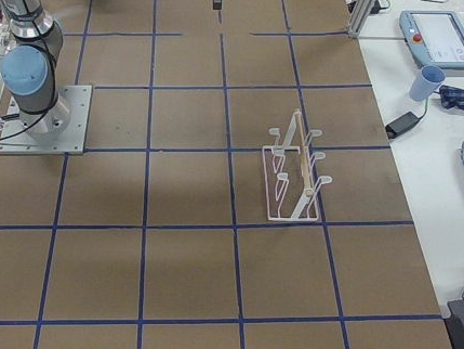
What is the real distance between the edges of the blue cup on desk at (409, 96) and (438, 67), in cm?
12.1
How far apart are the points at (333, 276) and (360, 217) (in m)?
0.19
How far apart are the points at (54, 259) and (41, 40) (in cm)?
58.3
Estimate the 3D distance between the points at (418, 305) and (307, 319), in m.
0.27
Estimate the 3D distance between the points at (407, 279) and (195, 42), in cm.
97.0
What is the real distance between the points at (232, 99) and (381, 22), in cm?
75.9
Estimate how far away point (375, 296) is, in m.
0.97
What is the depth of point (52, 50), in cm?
110.1
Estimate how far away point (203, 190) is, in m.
1.11
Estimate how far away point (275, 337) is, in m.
0.92
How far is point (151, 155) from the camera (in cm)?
117.0
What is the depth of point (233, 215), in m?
1.08
